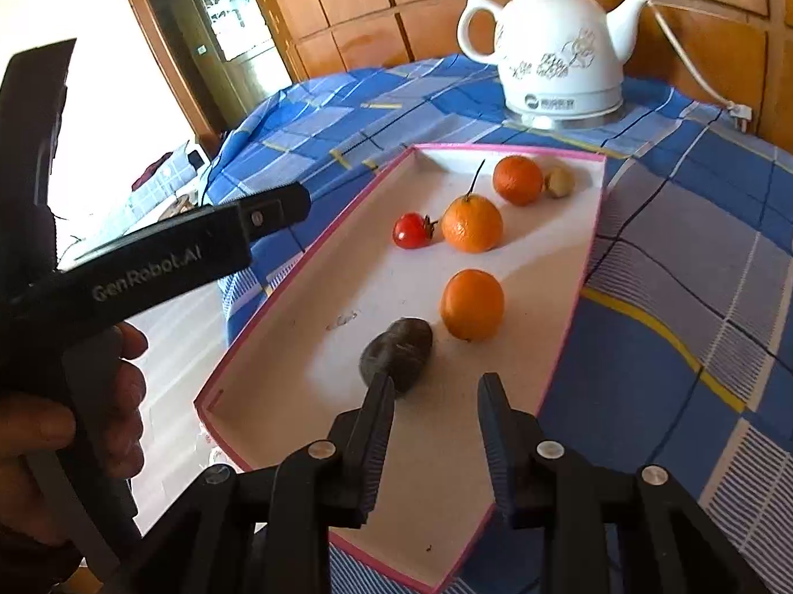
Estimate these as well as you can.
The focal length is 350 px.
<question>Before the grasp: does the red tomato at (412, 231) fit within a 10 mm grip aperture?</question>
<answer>no</answer>
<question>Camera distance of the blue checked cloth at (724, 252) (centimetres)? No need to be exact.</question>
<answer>19 cm</answer>
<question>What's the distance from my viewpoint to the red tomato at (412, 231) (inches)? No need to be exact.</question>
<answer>10 in</answer>
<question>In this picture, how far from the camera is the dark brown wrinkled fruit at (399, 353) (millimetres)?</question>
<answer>176 mm</answer>
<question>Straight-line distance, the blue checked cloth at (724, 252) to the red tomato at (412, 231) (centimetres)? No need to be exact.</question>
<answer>23 cm</answer>
